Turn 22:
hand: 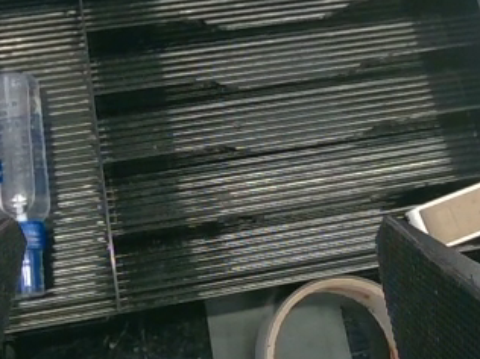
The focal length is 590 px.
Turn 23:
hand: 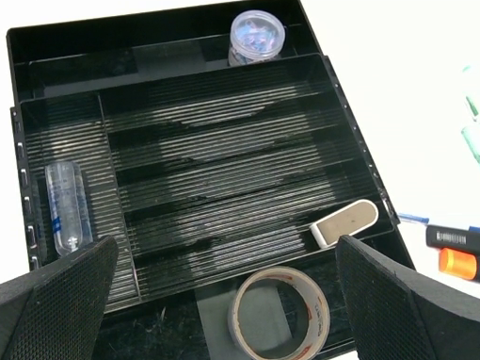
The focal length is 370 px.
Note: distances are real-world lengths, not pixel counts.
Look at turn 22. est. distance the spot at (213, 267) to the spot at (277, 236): 4.3 cm
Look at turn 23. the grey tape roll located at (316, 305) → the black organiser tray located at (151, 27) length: 34.9 cm
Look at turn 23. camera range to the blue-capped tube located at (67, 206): 33.3 cm
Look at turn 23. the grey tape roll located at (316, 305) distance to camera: 32.5 cm
